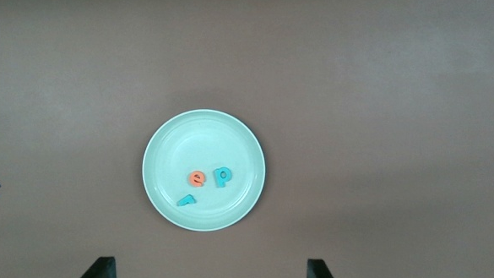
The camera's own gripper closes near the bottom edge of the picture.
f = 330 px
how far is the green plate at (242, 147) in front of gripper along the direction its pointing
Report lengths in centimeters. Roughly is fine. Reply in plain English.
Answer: The approach-axis offset between the TCP and the green plate at (242, 147) is 39 centimeters.
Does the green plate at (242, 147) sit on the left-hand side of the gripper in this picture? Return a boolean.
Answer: false
